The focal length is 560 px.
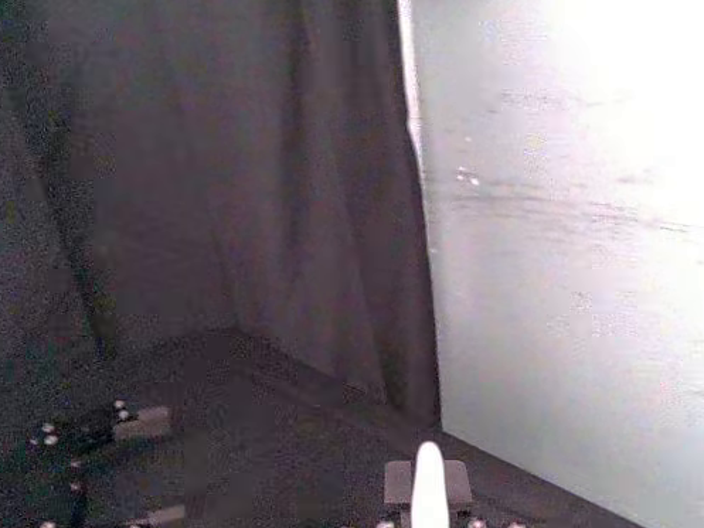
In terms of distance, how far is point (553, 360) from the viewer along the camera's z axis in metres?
0.77

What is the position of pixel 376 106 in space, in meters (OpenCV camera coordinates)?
(0.035, -0.226, 0.804)

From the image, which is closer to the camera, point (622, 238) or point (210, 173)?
point (622, 238)

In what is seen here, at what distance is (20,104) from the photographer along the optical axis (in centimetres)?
65.7

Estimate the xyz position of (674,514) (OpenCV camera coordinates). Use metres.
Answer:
(0.415, 0.323, 0.683)

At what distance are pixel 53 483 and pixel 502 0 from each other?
0.68 m

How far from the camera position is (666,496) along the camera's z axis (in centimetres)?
68.5

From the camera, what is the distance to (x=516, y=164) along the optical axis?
2.389 feet

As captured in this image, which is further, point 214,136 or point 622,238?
point 214,136

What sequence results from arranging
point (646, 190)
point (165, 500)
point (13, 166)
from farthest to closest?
point (13, 166)
point (646, 190)
point (165, 500)

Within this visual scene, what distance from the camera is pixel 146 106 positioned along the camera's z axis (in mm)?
729

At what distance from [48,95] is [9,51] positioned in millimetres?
56

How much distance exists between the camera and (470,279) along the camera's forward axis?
2.767ft

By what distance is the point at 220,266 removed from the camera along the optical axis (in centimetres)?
83.8

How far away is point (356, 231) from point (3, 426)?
512 mm

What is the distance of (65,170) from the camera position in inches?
27.64

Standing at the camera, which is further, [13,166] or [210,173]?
[210,173]

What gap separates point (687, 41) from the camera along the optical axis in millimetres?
537

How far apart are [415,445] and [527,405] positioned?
1.273 ft

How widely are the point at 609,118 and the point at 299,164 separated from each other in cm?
42.4

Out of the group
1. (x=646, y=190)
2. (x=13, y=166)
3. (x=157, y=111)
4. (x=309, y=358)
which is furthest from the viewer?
(x=309, y=358)

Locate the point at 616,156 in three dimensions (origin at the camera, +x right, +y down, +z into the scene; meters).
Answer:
(0.304, -0.124, 0.621)

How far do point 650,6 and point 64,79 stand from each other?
0.66 metres
